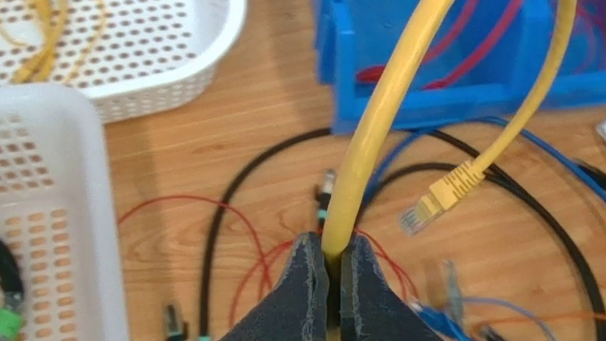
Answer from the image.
Give me the depth of the spot at (9, 288). A rough figure will do. Answer: 431 mm or so.
please estimate depth for the spot at (598, 333)
A rough figure will do. Answer: Somewhere near 462 mm.
Find the depth of the spot at (261, 328). A rough figure will do. Answer: It's about 89 mm away.
Roughly how far is the spot at (38, 223) from the spot at (14, 228) in the actual scene? A rough figure will do. Answer: Best guess: 17 mm.
